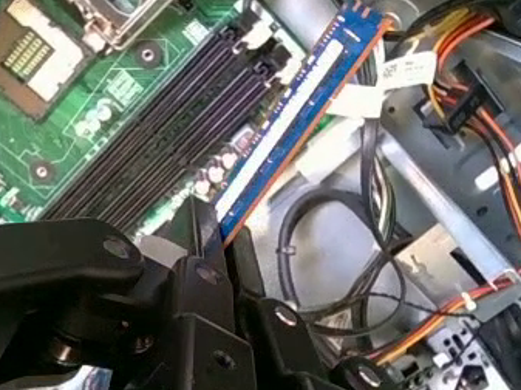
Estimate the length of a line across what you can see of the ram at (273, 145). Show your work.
Actual size ≈ 5.9 cm
Endpoints: (221, 220), (370, 9)
Size in pixels = √((370 − 221)² + (220 − 9)²) = 258 px
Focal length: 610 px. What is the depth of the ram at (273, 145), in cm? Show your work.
Depth = focal length × actual size / size in pixels = 610 × 5.9 / 258 = 13.9 cm
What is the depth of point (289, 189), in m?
0.313
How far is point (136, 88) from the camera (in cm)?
27.5
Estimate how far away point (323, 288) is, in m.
0.344
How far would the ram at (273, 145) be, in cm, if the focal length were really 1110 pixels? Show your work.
Depth = focal length × actual size / size in pixels = 1110 × 5.9 / 258 = 25.4 cm
